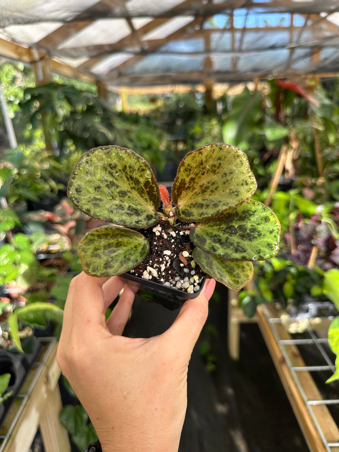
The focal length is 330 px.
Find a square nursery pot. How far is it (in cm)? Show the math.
Pixel: (159, 292)
Edges: (120, 276), (196, 297)
Span in the image = √((196 - 120)² + (297 - 276)²) = 79 px
Real span ≈ 6.0 cm
Depth = focal length × real span / span in the image = 330 × 6.0 / 79 = 25.1 cm
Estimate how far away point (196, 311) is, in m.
0.24
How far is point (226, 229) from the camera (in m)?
0.22
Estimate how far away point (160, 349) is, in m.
0.23
